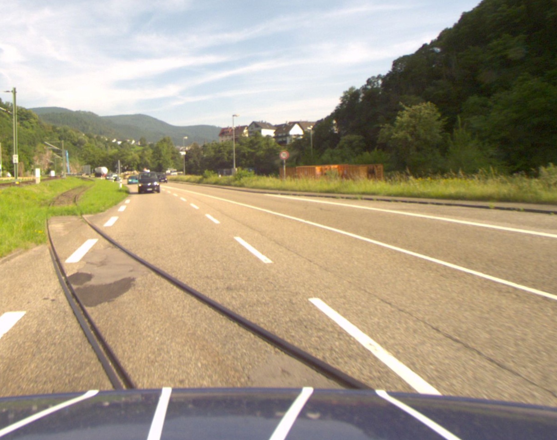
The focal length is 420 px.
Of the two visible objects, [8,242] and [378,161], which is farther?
[378,161]

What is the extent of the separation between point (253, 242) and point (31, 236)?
5.72 meters

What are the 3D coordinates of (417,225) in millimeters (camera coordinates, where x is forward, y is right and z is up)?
(12347, 3373, -70)

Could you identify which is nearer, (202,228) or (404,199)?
(202,228)

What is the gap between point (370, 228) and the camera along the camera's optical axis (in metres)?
11.8

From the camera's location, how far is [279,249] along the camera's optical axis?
9.01 meters

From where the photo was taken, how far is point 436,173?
43.7 m

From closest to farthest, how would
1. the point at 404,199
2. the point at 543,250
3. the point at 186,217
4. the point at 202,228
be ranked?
the point at 543,250, the point at 202,228, the point at 186,217, the point at 404,199

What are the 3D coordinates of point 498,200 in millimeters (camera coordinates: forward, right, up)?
(16625, 7030, 790)

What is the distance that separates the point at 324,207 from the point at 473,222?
6.56 m

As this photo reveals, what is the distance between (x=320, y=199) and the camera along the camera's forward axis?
22747mm

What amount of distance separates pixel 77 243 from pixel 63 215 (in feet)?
26.0

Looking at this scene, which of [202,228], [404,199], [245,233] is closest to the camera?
[245,233]

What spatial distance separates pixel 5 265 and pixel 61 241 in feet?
10.7

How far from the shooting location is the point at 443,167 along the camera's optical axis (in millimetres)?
46928

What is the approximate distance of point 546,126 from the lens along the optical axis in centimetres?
9249

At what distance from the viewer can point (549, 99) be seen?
87710 millimetres

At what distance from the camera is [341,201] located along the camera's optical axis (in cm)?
2120

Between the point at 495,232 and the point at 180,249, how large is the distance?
7040 millimetres

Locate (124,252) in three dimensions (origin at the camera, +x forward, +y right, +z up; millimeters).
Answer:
(8910, -3470, -753)

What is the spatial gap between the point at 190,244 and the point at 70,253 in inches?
109

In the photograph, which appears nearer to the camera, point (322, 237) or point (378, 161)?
point (322, 237)

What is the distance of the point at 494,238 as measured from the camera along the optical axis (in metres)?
10.0
